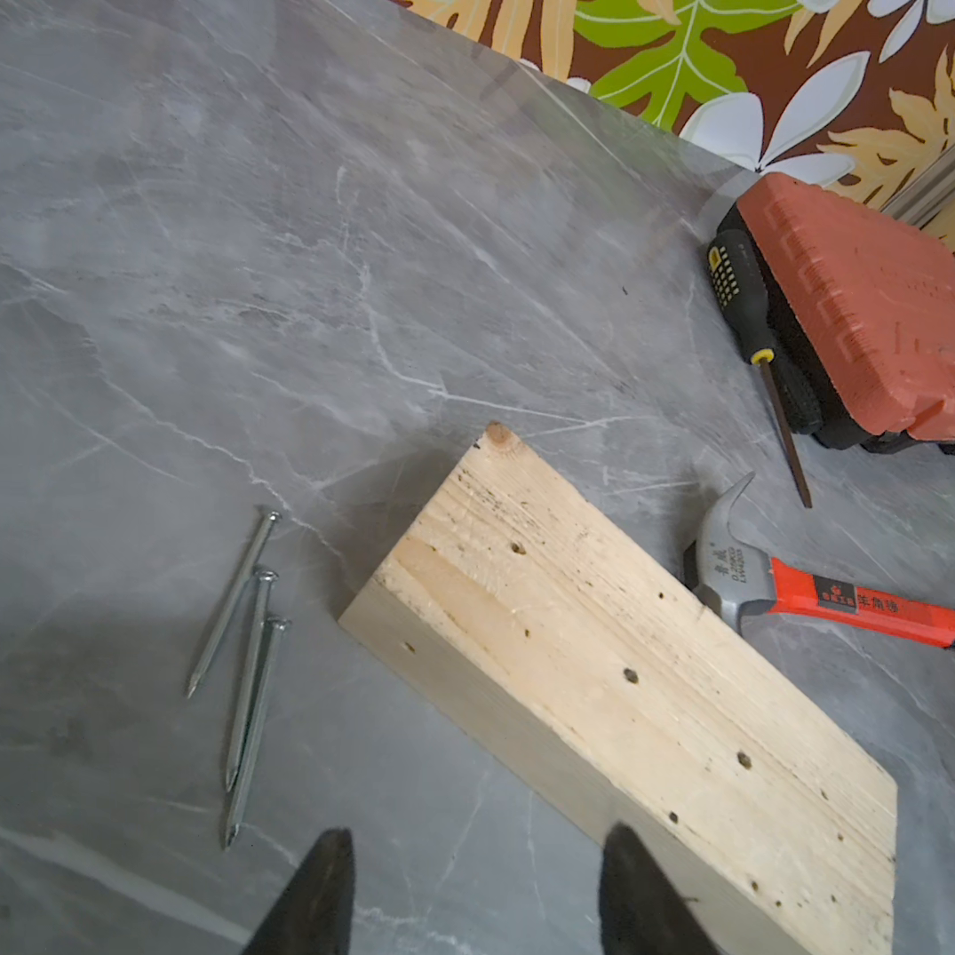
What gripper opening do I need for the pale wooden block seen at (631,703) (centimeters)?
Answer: 8.7 centimeters
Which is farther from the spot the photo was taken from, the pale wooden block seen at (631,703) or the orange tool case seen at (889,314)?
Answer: The orange tool case
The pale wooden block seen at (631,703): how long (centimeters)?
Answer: 20.2 centimeters
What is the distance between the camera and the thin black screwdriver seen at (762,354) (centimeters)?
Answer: 38.9 centimeters
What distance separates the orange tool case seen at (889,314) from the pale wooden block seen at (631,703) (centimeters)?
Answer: 36.1 centimeters
